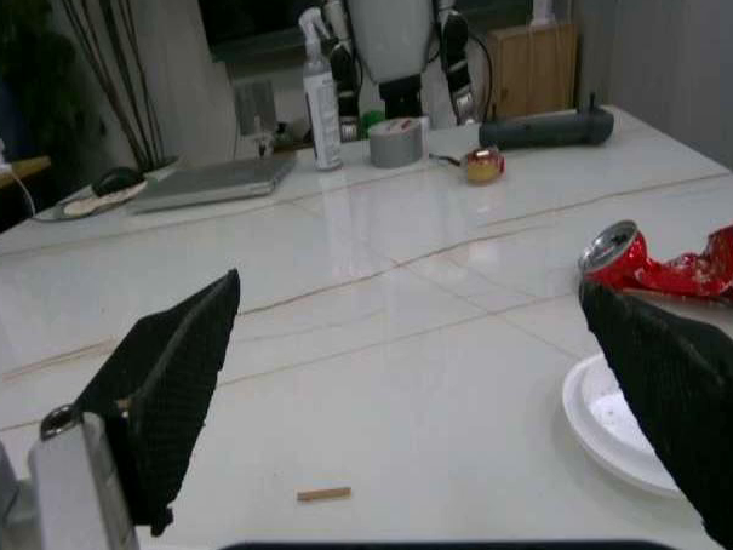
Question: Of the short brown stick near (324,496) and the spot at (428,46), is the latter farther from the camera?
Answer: Yes.

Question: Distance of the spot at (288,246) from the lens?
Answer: About 55.8 cm.

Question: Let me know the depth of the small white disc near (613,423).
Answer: I'd say 25.5 cm.

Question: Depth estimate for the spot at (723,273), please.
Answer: Close to 30.4 cm.

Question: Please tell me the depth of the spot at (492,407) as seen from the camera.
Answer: 28.9 cm.

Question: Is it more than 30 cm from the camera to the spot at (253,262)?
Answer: Yes.

